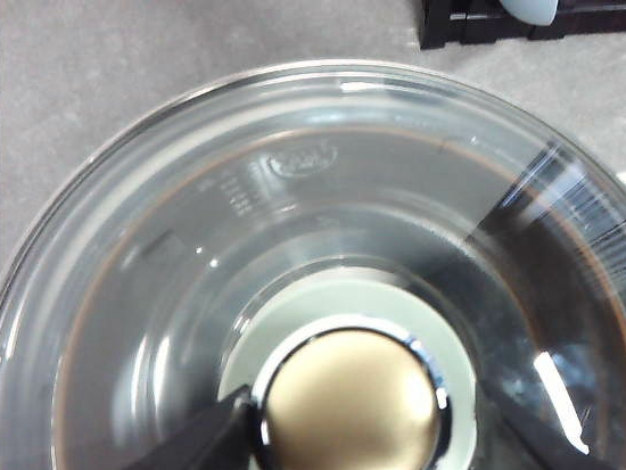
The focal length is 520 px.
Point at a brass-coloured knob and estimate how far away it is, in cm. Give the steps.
Pixel: (351, 406)
Edge pixels: (269, 433), (436, 404)
Size in the image = √((436 − 269)² + (433 − 404)²) = 169 px
True size ≈ 3.7 cm
Depth = focal length × true size ÷ size in the image = 520 × 3.7 ÷ 169 = 11.4 cm
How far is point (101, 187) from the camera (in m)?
0.177
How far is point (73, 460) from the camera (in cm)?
18.1
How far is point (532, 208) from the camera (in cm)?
20.8
